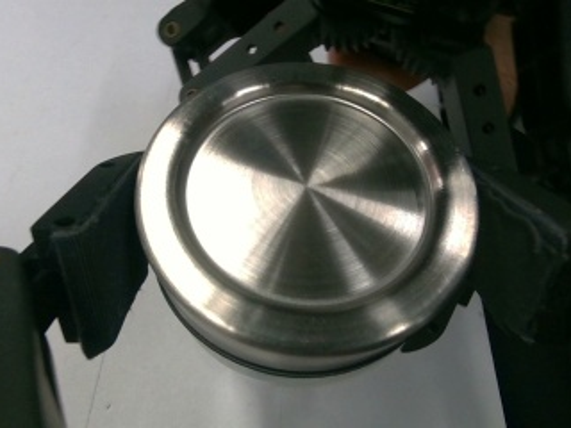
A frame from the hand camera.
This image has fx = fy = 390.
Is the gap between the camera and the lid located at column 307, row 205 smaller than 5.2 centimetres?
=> no
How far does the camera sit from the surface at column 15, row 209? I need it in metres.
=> about 0.234 metres
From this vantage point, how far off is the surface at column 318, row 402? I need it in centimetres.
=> about 19.0 centimetres
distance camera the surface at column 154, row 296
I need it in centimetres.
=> about 21.2 centimetres
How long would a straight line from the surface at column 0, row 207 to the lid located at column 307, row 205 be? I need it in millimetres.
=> about 237 millimetres
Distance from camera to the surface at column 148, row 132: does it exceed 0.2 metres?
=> yes
